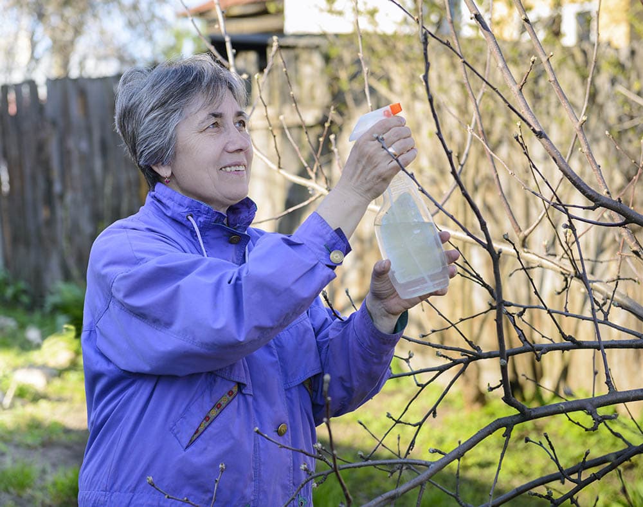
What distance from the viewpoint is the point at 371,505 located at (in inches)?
52.9

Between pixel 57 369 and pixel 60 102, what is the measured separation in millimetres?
3248

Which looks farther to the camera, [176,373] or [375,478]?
[375,478]

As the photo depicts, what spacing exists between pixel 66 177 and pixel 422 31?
285 inches

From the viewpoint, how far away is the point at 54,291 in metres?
8.09

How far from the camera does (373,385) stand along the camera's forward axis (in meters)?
2.16

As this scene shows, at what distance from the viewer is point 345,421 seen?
519 centimetres

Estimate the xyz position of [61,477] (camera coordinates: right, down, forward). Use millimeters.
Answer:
(-1397, 1201, 3971)

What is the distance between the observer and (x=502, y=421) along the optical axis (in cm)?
163

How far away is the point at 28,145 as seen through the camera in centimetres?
822

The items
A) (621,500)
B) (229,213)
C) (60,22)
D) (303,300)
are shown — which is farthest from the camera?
(60,22)

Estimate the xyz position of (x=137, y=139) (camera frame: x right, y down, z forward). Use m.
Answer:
(-0.52, -0.32, 2.09)

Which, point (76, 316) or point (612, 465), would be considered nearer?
point (612, 465)

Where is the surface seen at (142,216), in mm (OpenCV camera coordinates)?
(-481, -99, 1986)

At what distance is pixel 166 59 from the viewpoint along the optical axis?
7.45 ft

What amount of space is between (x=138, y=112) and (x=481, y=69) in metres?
3.51

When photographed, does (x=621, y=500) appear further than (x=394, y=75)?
No

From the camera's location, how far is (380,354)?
6.72ft

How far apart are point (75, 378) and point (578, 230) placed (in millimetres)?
3932

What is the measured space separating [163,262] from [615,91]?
13.2 feet

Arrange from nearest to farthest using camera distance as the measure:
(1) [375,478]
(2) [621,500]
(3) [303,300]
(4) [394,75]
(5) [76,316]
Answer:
(3) [303,300] < (2) [621,500] < (1) [375,478] < (4) [394,75] < (5) [76,316]

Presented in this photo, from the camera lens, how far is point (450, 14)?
71.8 inches

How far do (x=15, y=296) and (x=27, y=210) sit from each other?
1024mm
